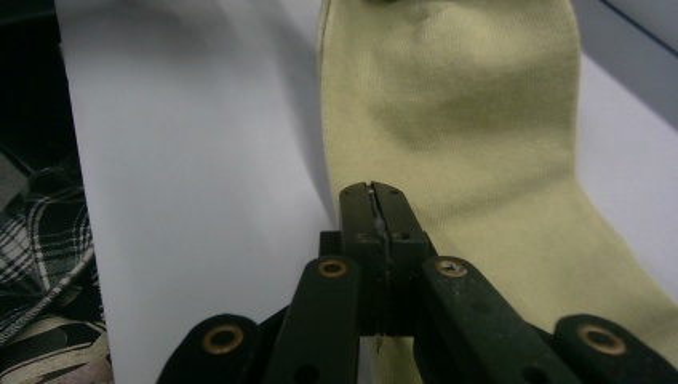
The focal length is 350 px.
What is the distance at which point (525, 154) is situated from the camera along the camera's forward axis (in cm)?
10.5

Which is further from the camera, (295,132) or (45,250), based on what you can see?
(45,250)

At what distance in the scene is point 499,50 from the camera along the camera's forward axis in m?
0.096

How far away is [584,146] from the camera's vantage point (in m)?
0.126

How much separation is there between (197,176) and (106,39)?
0.093 metres

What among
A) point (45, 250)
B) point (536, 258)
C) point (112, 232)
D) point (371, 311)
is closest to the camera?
point (371, 311)

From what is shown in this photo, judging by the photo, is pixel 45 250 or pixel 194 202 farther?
pixel 45 250

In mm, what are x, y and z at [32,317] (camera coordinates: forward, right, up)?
(167, -148, -61)

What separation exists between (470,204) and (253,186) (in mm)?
74

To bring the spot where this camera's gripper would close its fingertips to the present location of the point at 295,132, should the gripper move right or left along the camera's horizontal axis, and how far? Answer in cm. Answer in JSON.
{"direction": "left", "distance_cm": 2.6}

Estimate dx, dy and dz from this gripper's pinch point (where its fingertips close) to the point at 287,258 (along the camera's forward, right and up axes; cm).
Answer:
(0.2, -2.6, -1.5)

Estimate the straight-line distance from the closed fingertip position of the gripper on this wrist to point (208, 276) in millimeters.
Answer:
55

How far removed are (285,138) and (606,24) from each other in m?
0.149

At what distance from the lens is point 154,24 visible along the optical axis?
0.538ft

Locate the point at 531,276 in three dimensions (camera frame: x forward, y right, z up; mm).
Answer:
(93, 52, -23)

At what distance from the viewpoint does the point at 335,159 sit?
0.339ft

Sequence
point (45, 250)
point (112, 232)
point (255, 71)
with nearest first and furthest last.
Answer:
point (112, 232), point (255, 71), point (45, 250)

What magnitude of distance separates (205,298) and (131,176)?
0.056m

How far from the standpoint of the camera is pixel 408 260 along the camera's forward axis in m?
0.072

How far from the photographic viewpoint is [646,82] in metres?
0.137

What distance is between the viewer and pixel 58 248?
7.44 inches

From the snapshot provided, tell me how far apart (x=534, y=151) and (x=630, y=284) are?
4.3 cm

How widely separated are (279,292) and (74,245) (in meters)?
0.150

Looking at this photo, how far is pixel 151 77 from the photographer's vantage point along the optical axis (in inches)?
5.90

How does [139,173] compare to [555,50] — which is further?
[139,173]

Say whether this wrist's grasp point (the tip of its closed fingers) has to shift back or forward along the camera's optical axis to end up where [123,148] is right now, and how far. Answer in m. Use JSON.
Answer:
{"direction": "forward", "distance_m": 0.023}

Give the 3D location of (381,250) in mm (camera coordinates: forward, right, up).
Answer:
(73, 9, -12)
